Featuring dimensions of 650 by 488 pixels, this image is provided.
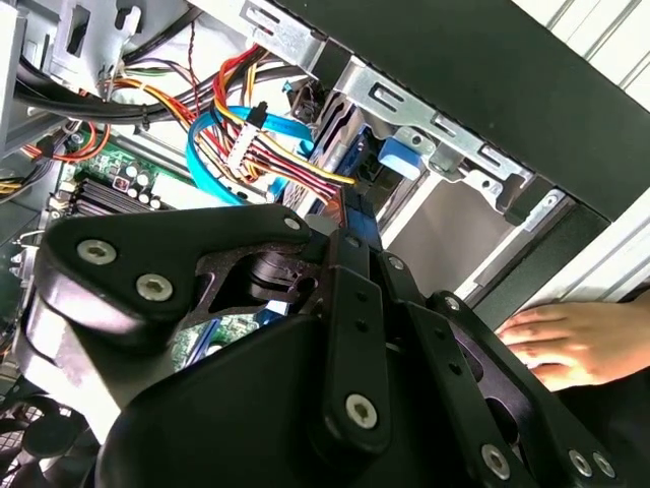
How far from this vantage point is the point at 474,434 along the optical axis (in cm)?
7.0

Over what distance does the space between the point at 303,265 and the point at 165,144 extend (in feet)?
0.780

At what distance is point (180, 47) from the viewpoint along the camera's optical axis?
0.888 ft

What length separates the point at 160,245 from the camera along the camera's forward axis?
3.17 inches

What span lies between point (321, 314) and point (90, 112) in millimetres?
201

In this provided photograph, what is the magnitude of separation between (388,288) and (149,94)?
19.3 cm

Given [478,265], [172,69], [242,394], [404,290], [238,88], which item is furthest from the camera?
[172,69]

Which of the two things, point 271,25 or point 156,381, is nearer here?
point 156,381

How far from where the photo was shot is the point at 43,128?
240mm

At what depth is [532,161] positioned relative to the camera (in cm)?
14.3

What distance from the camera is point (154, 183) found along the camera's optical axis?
308mm

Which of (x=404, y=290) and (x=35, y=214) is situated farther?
(x=35, y=214)

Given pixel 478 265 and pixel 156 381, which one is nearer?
pixel 156 381

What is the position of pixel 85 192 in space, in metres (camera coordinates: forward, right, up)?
(0.307, -0.183, 0.038)

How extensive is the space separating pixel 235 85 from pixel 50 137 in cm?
13.2

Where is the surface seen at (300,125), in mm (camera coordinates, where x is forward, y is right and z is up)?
(201, -12, 58)

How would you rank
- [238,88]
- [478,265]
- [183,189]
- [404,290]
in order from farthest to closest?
[183,189] → [238,88] → [478,265] → [404,290]

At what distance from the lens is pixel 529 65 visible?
4.94 inches

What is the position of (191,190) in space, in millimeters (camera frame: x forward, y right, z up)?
(314, -104, 40)

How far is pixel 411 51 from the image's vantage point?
0.402ft

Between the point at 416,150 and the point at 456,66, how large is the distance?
37 mm

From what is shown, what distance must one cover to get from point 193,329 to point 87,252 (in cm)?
34.8

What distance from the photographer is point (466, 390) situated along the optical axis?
0.080 m
